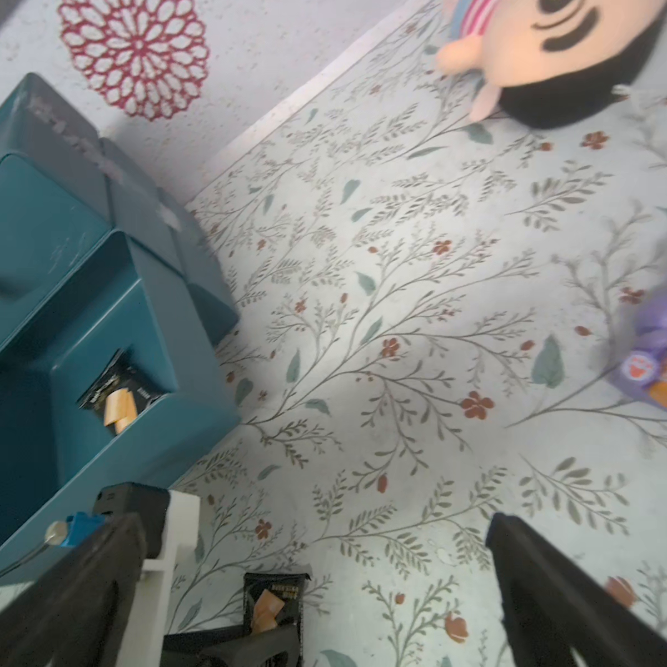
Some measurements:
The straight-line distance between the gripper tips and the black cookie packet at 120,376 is 26.7 centimeters.
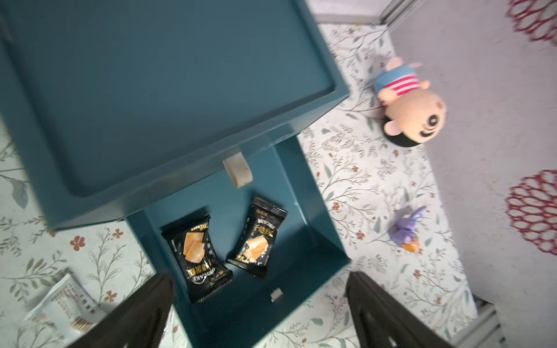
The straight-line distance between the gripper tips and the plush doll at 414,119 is 43.1 centimeters.
